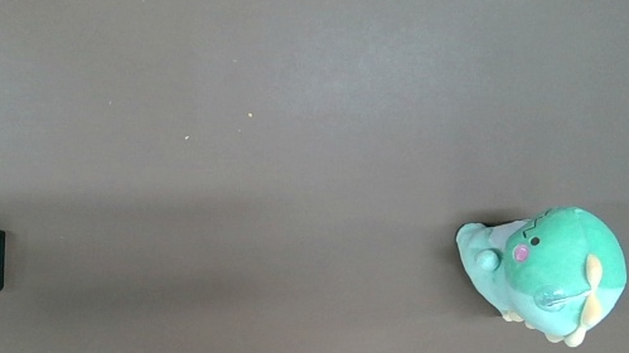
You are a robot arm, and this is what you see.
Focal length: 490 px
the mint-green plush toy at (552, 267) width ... 6.2 in.
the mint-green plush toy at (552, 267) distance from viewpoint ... 17.4 in.
